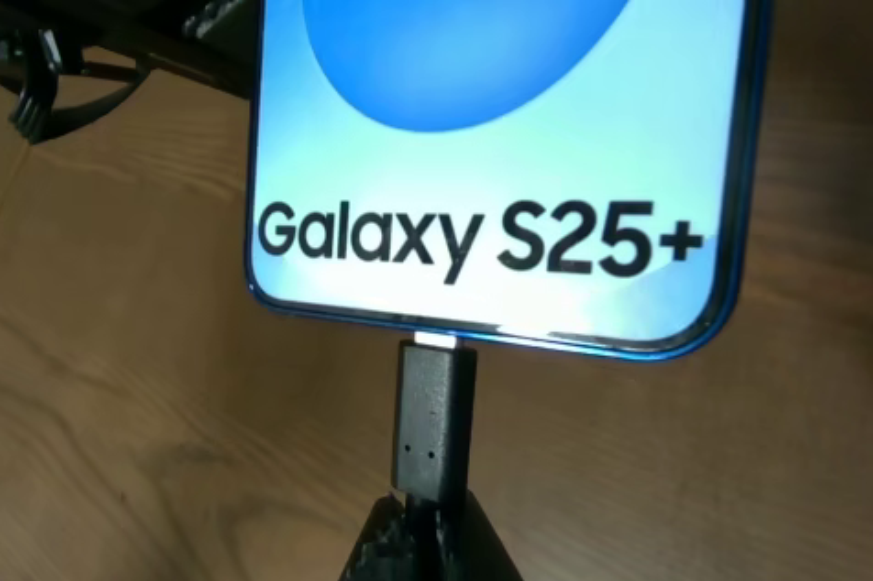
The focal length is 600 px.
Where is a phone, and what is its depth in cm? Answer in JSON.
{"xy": [501, 149], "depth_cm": 7.6}
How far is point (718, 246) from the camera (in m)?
0.065
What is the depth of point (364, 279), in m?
0.085
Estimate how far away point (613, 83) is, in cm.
7.0
